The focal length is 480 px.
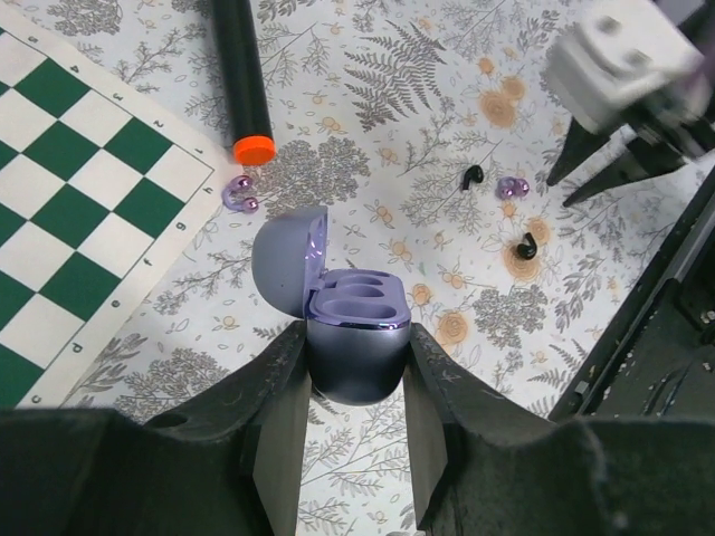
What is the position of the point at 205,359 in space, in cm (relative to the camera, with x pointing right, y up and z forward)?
(-10.8, -6.5, 34.1)

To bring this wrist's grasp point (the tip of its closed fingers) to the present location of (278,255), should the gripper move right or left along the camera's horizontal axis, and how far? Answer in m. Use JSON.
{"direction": "left", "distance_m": 0.019}

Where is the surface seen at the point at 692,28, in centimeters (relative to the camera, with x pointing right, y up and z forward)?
(17.7, 12.6, 25.0)

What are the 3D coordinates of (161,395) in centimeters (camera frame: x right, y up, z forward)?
(-13.3, -8.7, 32.5)

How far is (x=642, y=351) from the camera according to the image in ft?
1.553

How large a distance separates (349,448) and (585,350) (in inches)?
9.86

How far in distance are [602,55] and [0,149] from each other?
382mm

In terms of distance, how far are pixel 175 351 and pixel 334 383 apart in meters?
0.249

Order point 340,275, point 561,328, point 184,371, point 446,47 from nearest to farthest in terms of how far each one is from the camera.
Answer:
1. point 340,275
2. point 184,371
3. point 561,328
4. point 446,47

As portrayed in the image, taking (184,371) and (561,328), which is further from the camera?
(561,328)

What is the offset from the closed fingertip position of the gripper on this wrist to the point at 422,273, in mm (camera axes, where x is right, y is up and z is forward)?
(58, 16, 272)

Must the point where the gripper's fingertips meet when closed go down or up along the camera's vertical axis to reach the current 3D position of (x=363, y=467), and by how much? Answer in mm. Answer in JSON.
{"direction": "down", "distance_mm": 127}

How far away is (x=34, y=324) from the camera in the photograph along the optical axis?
312 mm

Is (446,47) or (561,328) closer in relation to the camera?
(561,328)

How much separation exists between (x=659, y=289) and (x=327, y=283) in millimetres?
505

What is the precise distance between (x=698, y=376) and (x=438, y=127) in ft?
1.207

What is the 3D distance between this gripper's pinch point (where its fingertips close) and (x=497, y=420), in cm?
7.9

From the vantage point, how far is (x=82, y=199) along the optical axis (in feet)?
1.138

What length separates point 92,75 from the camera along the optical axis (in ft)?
1.242

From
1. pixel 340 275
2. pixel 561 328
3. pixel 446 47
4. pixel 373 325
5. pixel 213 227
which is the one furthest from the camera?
pixel 446 47

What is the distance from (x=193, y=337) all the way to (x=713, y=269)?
0.552 m

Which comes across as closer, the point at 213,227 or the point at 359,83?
the point at 213,227

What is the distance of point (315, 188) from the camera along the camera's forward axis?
413 mm

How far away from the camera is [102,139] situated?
36.5cm

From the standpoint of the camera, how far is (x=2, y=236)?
0.323m

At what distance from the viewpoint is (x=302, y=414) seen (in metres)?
0.132

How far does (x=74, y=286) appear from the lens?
12.89 inches
